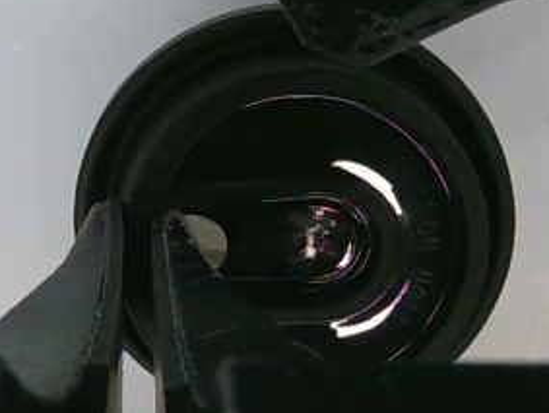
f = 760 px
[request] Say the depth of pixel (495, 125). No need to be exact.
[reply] It's roughly 28 centimeters from the lens.
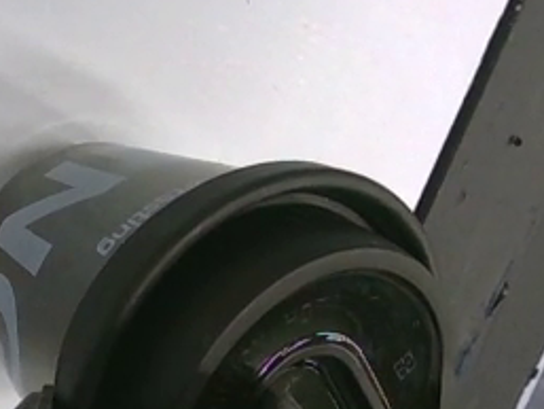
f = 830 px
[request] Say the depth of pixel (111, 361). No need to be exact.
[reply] It's roughly 13 centimeters from the lens.
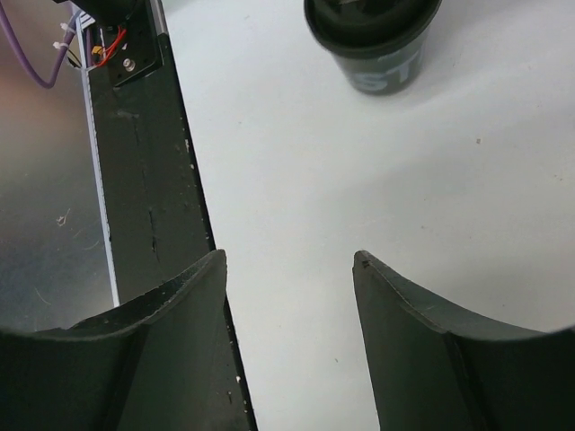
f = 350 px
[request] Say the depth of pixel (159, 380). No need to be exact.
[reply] It's roughly 8 centimeters from the lens.
